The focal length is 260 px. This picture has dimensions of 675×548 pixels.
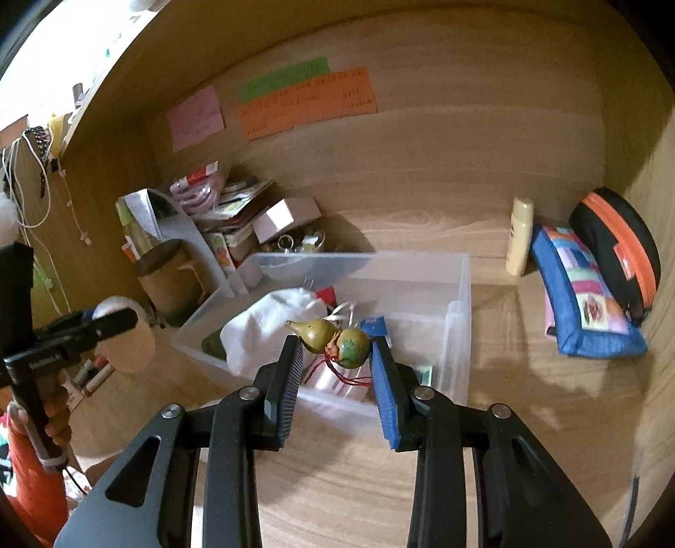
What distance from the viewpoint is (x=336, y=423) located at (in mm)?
176

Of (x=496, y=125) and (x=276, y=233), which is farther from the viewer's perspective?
(x=276, y=233)

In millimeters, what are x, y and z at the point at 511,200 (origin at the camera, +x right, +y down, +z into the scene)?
(232, -103, 269)

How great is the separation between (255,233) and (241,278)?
92 millimetres

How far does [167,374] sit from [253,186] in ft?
0.979

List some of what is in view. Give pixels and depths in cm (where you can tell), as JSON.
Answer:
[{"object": "blue patchwork pouch", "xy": [587, 295]}, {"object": "clear plastic bin", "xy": [460, 295]}, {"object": "black-and-orange case", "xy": [619, 245]}, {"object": "white cloth", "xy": [270, 325], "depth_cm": 19.7}, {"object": "cream tube", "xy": [521, 236], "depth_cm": 24.6}, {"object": "small green gourd charm", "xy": [336, 340], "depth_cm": 11.4}]

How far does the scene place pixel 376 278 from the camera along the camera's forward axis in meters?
0.272

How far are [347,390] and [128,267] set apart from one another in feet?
1.582

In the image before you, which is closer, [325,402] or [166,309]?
[325,402]

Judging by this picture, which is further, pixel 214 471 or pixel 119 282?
pixel 119 282

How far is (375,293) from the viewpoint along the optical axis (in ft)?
0.940

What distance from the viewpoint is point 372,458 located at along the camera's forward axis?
0.548 feet

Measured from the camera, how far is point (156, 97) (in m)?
0.303

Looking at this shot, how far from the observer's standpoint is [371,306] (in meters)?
0.302

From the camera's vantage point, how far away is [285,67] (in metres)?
0.258

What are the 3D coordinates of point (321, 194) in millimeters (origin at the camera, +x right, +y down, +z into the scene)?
(-17, -126, 369)

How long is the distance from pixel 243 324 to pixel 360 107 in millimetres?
282

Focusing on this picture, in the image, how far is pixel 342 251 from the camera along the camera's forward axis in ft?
1.346
